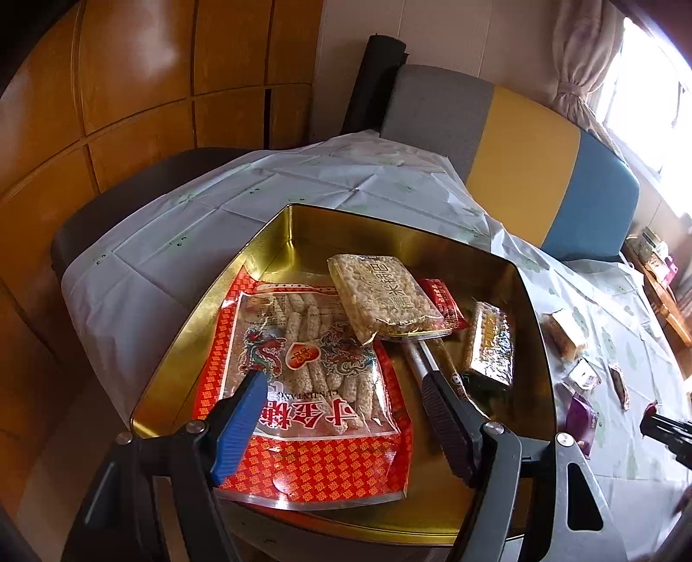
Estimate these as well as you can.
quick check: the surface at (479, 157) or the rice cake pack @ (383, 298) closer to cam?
rice cake pack @ (383, 298)
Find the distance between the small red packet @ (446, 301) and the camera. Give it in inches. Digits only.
9.7
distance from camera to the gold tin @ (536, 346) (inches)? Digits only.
7.4
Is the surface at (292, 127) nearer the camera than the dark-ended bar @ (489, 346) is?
No.
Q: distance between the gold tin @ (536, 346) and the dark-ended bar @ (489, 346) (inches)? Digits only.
1.9
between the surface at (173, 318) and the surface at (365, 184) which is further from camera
surface at (365, 184)
